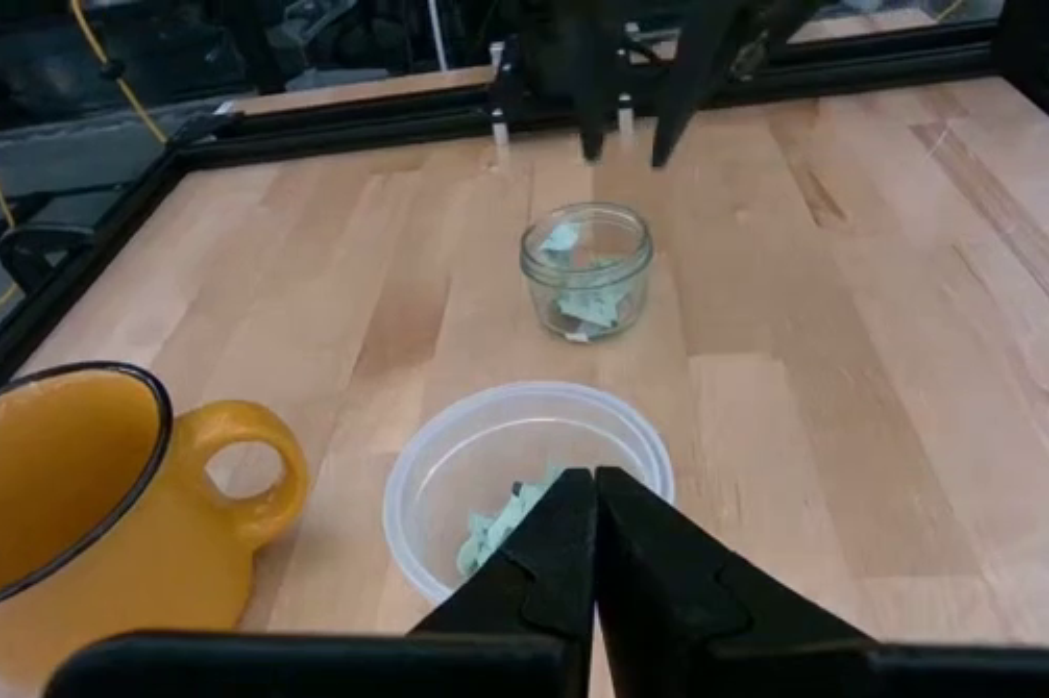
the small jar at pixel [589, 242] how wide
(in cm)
Somewhere near 6.7 cm.

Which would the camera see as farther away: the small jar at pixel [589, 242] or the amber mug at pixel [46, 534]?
The small jar is more distant.

